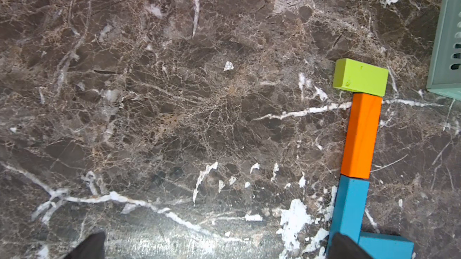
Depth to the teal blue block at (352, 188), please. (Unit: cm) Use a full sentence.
Along the camera's viewing axis, the teal blue block at (352, 188) is 26.7 cm out.
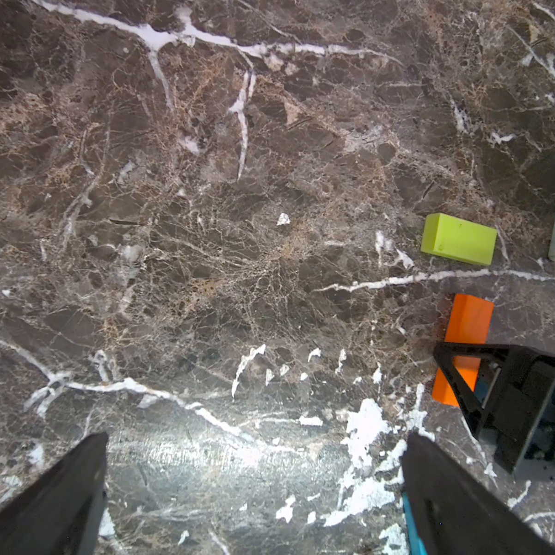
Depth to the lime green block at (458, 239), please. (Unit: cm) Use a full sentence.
Along the camera's viewing axis, the lime green block at (458, 239) is 25.7 cm out.
